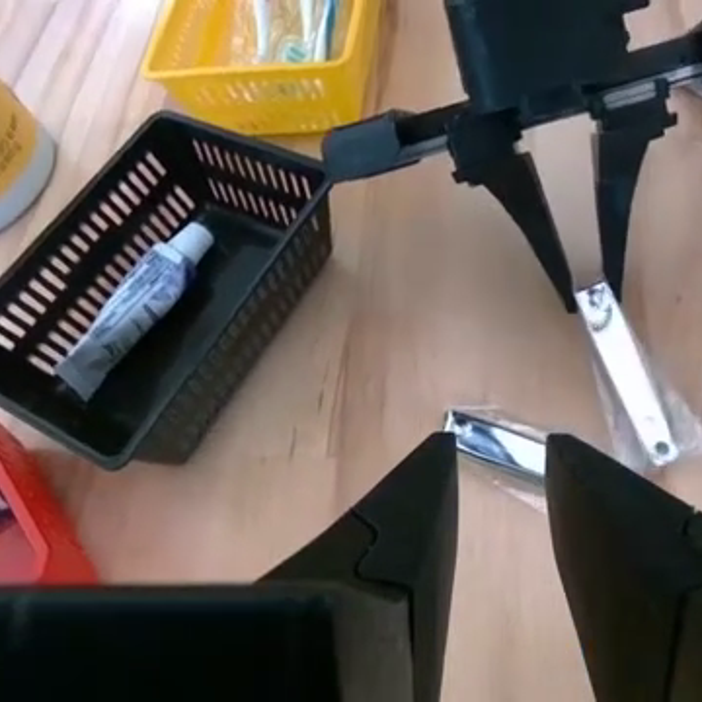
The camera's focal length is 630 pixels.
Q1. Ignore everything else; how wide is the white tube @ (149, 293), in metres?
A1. around 0.024 metres

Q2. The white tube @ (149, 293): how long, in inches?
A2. around 3.8 inches

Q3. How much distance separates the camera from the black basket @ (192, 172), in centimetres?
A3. around 32.6 centimetres

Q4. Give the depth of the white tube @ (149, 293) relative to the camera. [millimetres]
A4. around 294 millimetres

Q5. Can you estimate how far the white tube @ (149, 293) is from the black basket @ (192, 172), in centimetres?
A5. around 7.4 centimetres

